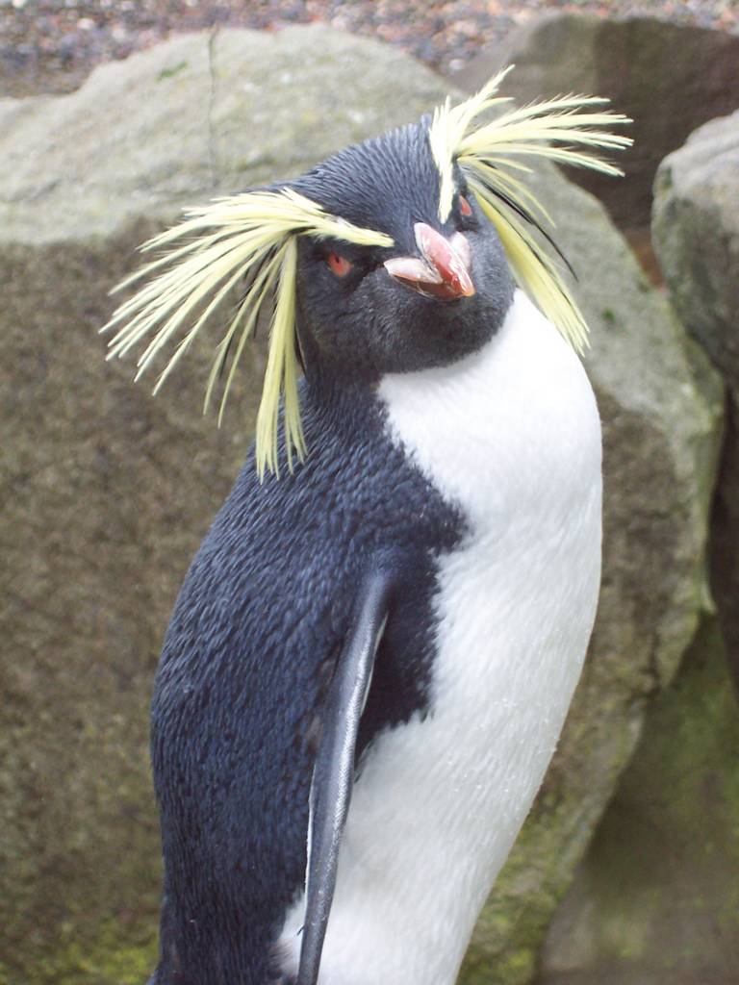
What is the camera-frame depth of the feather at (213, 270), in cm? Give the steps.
Edges: (378, 231), (260, 477)
True size across the view ≈ 10.3 cm
Apparent size = √((378 − 260)² + (477 − 231)²) = 273 px
Focal length ≈ 3170 px
Depth = focal length × true size ÷ apparent size = 3170 × 10.3 ÷ 273 = 119.6 cm
